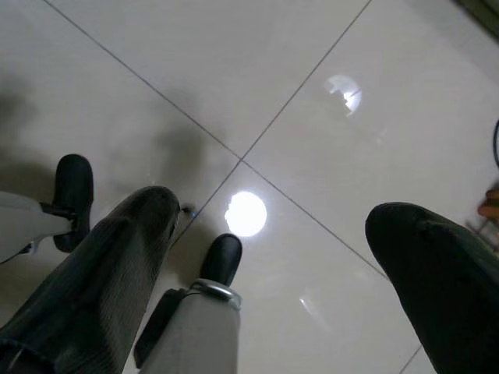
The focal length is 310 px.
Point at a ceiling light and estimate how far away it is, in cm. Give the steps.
Position in the image: (246, 213)
Edges: (237, 235), (255, 195)
Span in pixels = sqrt((255 - 237)^2 + (235 - 195)^2) = 44 px
True span ≈ 9.4 cm
Distance = focal length * true span / span in pixels = 310 * 9.4 / 44 = 66.2 cm
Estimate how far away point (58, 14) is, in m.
0.624
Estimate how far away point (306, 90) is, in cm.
65.0
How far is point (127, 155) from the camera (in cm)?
63.8
